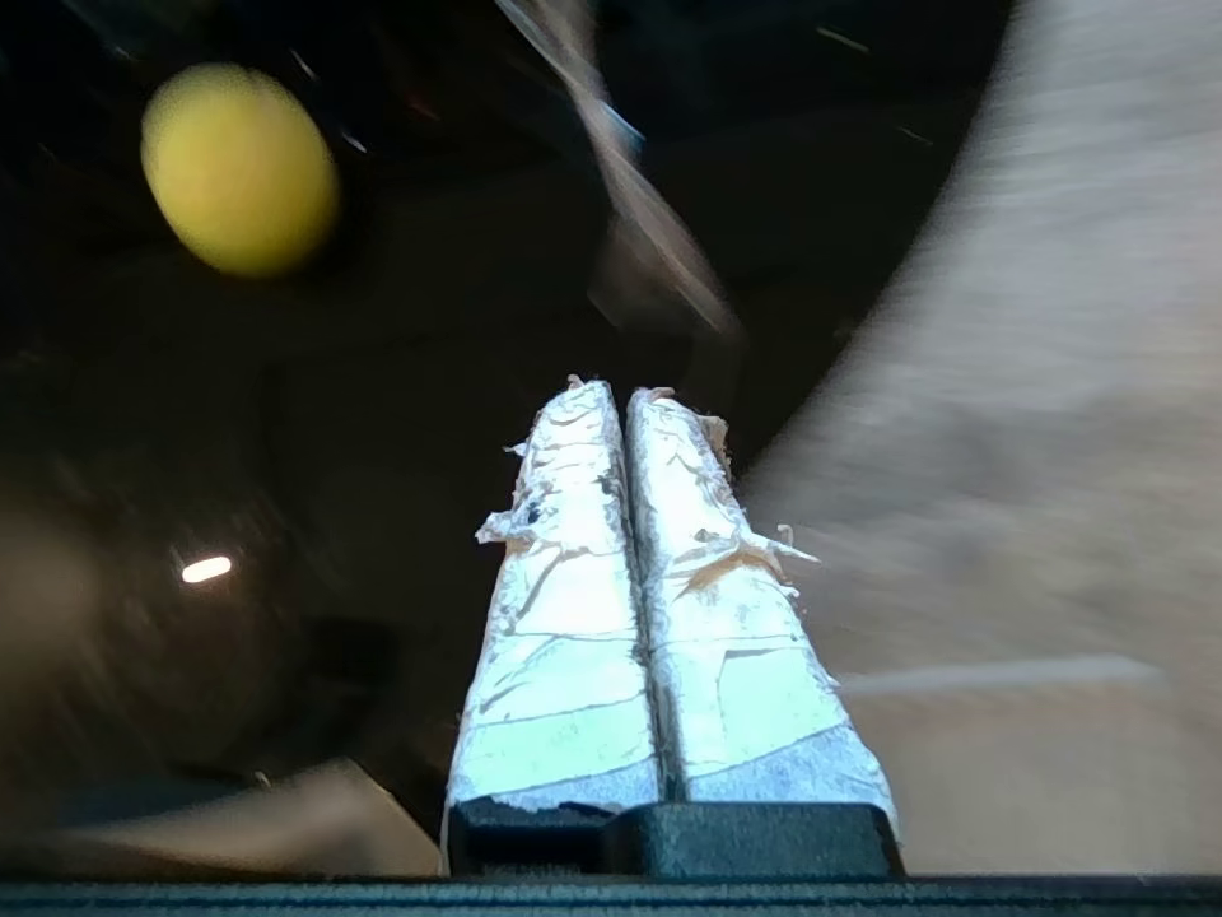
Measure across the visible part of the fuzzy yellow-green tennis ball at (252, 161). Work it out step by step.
Real size ≈ 6.6 cm
Edge pixels: (160, 208), (317, 129)
Apparent size = √((317 - 160)² + (208 - 129)²) = 176 px
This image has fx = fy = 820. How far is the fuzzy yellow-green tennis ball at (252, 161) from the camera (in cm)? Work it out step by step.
Depth = focal length · real size / apparent size = 820 · 6.6 / 176 = 30.8 cm
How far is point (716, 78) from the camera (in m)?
0.333
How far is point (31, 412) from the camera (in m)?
0.363
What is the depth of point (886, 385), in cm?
74.4
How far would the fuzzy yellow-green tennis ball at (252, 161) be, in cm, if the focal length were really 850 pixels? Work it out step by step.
Depth = focal length · real size / apparent size = 850 · 6.6 / 176 = 31.9 cm
